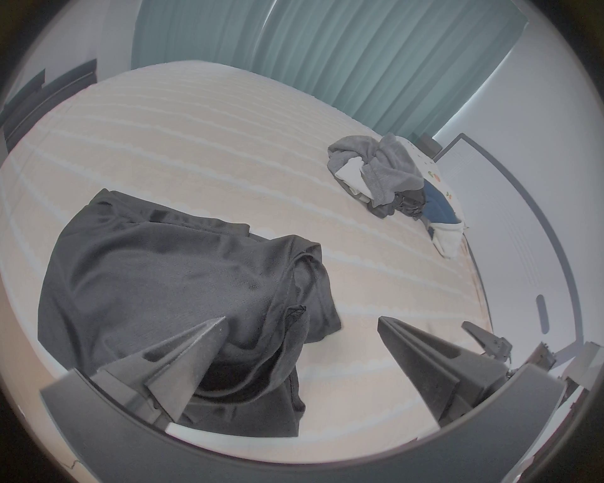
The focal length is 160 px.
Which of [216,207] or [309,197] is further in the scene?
[309,197]

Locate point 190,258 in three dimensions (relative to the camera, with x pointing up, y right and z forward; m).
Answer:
(-0.017, -0.108, 0.141)

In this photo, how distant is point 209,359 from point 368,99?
1676mm

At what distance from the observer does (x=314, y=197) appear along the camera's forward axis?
28.1 cm

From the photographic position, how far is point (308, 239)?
0.229 m

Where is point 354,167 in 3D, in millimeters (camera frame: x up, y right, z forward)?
(163, 118, 330)

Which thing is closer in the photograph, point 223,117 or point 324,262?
point 324,262

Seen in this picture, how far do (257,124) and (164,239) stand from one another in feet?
1.180

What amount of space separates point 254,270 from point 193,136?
0.287 metres

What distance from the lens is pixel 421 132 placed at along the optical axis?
112.9cm

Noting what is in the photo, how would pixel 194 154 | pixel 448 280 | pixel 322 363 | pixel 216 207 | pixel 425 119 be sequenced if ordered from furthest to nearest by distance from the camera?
pixel 425 119, pixel 448 280, pixel 194 154, pixel 216 207, pixel 322 363

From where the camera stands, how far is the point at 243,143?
281 millimetres

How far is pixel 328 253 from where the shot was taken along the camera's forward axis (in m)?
0.233

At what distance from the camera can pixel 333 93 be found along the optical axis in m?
1.038

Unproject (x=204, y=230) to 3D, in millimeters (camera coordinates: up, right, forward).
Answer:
(11, -100, 155)

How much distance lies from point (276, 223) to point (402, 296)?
25.2 cm

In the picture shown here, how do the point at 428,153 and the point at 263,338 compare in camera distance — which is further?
the point at 428,153

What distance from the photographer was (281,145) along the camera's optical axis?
329 mm

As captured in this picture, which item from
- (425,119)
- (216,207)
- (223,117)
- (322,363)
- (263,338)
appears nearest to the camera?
(263,338)

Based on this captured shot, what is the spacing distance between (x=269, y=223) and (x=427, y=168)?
2.818 ft

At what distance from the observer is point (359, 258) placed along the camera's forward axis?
25.6 cm

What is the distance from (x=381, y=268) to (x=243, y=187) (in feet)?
0.863

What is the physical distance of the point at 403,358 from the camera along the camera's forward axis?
0.062 m
